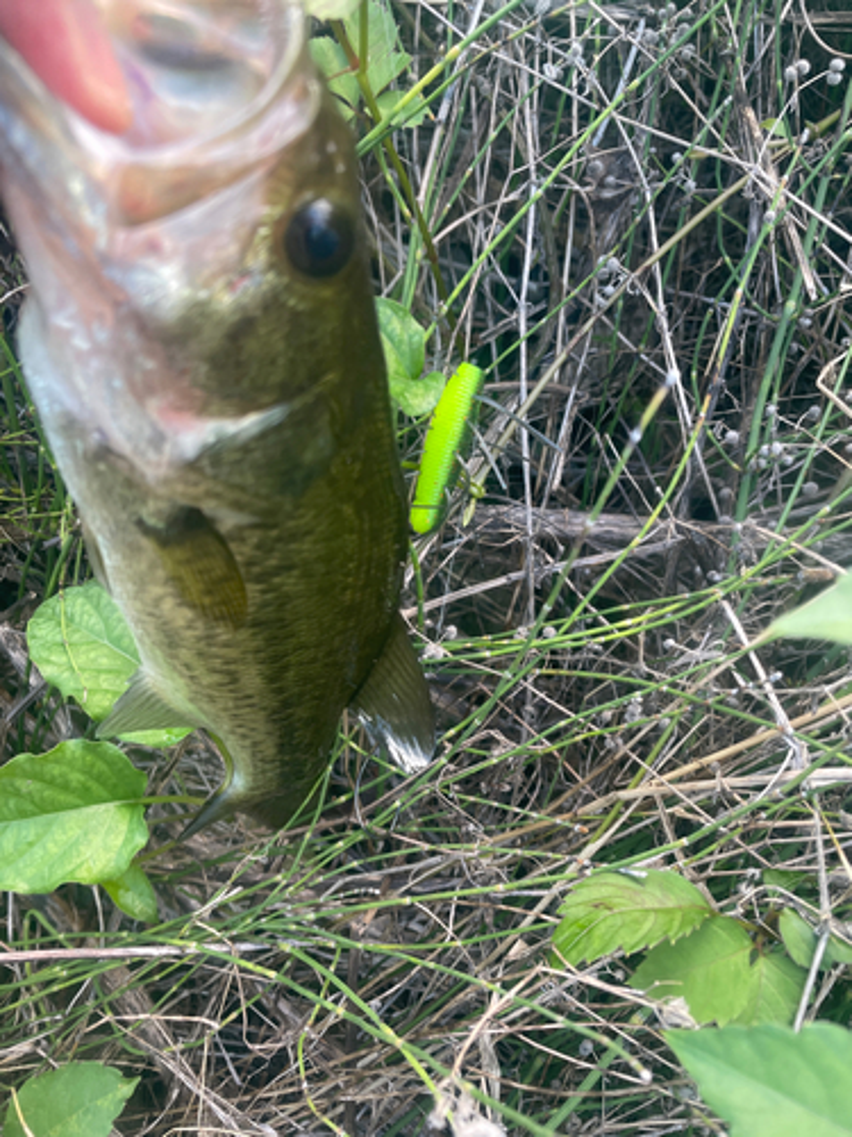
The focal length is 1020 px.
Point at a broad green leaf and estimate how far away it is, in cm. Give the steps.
Position in the image: (89, 653)
Edges: (51, 599), (151, 744)
Span in the image = √((151 − 51)² + (744 − 599)²) = 176 px
True span ≈ 6.9 cm
Depth = focal length × true span ÷ span in the image = 1020 × 6.9 ÷ 176 = 40.0 cm
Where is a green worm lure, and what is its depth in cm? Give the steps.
Position in the image: (444, 446)
Edges: (421, 530), (469, 364)
Span in the image = √((469 − 421)² + (530 − 364)²) = 173 px
True span ≈ 6.6 cm
Depth = focal length × true span ÷ span in the image = 1020 × 6.6 ÷ 173 = 38.9 cm
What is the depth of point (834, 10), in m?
0.503
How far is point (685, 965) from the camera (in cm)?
34.6
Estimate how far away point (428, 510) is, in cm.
40.1
